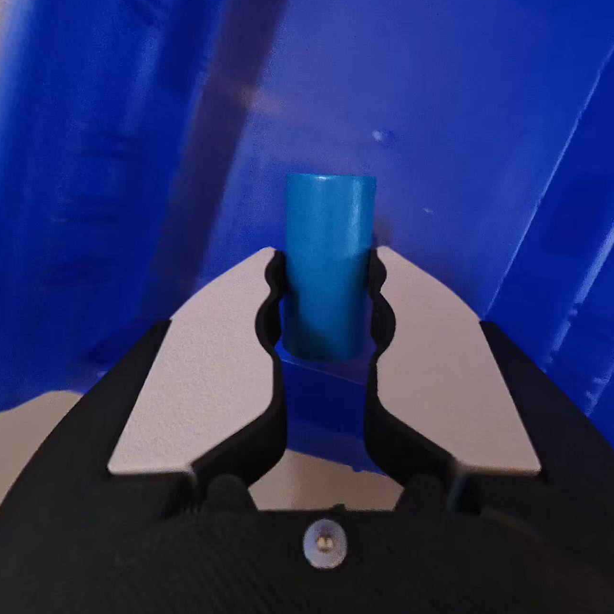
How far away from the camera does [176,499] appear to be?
0.065 meters

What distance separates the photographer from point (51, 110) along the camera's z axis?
101mm

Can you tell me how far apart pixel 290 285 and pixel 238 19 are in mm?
133

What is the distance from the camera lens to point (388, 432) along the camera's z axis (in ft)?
0.237

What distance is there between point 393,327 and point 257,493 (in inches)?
7.81

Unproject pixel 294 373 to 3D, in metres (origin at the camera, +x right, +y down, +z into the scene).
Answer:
(-0.005, 0.035, 0.213)

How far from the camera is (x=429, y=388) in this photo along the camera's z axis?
0.254ft

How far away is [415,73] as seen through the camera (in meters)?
0.176

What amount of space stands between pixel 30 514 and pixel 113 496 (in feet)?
0.037

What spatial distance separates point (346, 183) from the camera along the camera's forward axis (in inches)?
4.37

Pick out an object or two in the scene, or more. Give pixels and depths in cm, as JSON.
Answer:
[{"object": "blue bin", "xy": [437, 41], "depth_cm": 17.2}]

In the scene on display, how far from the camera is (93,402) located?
77mm

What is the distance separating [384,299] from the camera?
10.1cm

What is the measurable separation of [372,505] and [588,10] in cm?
29.9

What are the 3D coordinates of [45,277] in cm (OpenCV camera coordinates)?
(-8.2, -1.0, 12.5)
